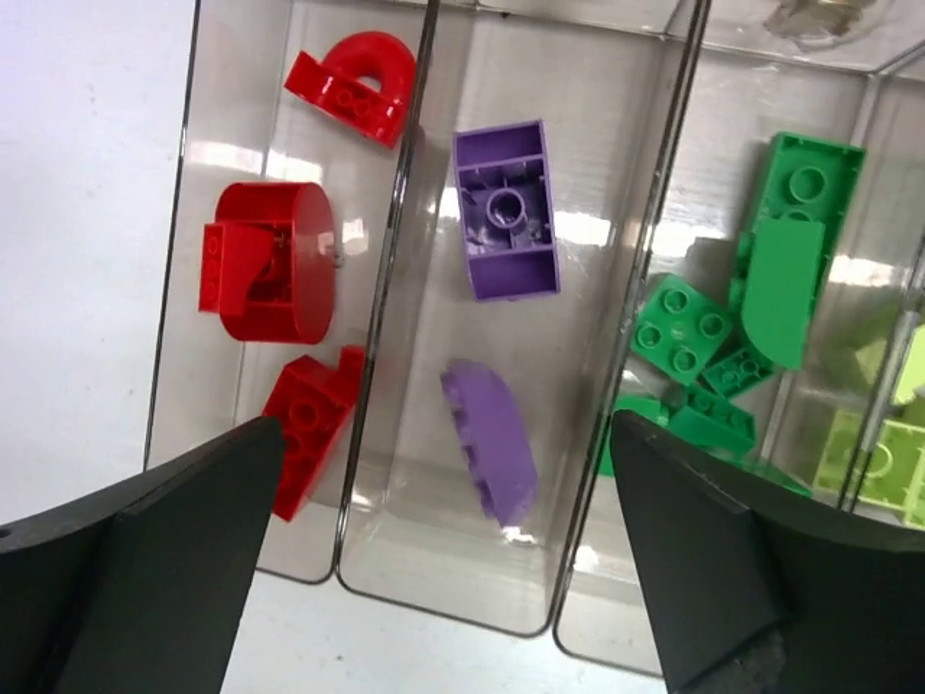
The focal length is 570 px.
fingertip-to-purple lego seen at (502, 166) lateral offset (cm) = right 1.8
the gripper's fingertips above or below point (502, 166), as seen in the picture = below
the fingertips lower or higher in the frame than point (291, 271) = lower
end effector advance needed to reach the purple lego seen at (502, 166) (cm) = 8.9
